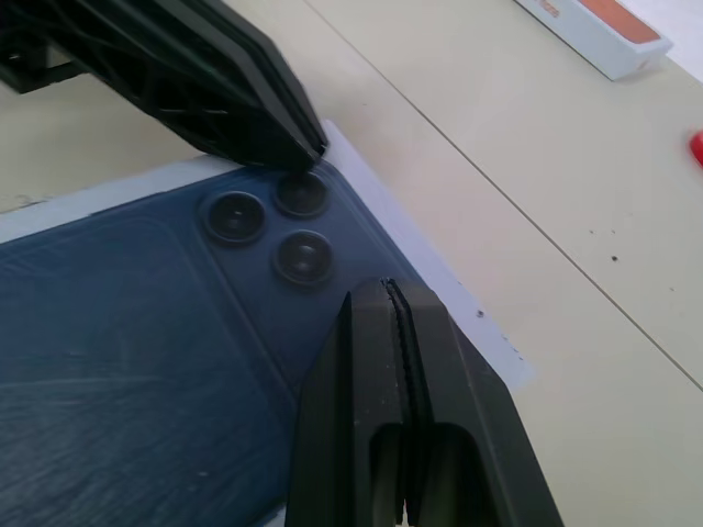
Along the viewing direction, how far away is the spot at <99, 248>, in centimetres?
10cm
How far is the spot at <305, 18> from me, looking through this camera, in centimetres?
28cm
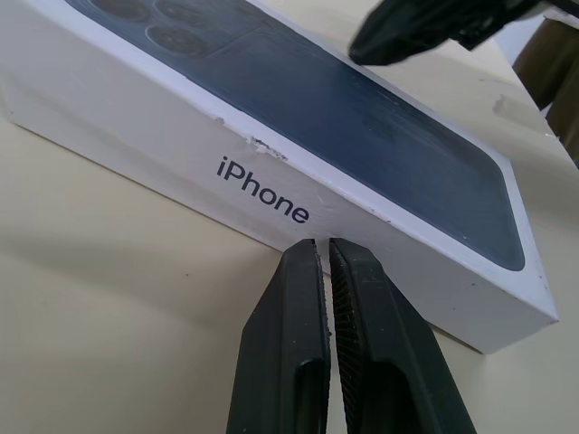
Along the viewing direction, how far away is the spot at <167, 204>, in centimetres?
11cm
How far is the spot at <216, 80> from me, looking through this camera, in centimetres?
9cm
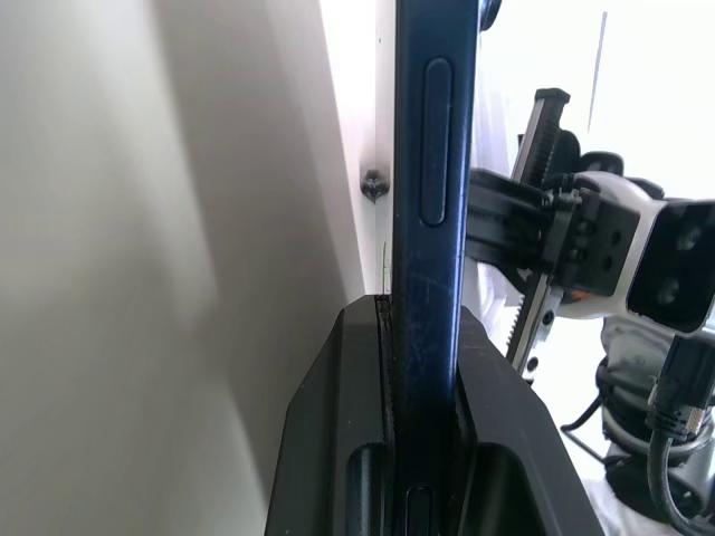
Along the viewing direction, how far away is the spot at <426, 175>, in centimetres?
6cm
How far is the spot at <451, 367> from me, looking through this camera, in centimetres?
6cm
